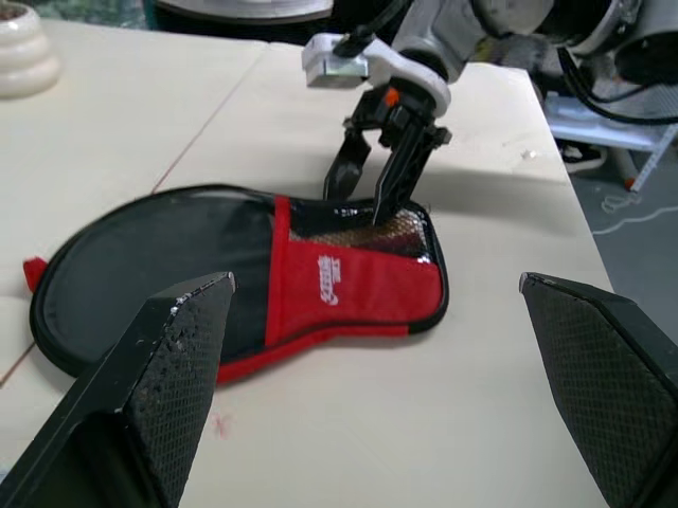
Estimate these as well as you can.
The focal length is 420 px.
> Depth check: is point x=635, y=383 in front of point x=361, y=202 from the camera's point of view? Write 1 for yes and 0 for no.
1
> Find which of point x=359, y=294 and point x=52, y=419 lies farther from the camera.
point x=359, y=294
> checking depth order, point x=52, y=286 or point x=563, y=234 nearer the camera?
point x=52, y=286
